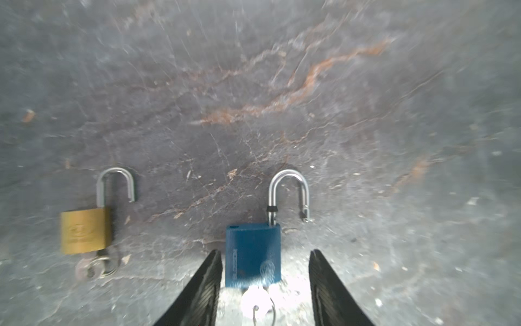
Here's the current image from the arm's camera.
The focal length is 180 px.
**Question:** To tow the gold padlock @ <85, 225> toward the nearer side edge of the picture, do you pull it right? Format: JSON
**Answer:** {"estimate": "no"}

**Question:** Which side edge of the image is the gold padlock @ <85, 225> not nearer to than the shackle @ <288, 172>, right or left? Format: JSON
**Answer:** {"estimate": "right"}

